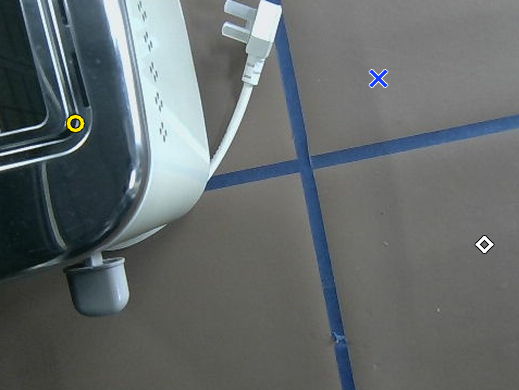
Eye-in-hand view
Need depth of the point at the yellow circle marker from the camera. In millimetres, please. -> 194mm.
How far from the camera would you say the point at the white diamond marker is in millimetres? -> 363mm.
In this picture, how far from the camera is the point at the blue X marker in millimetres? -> 363mm.
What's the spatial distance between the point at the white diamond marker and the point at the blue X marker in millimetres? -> 144mm.
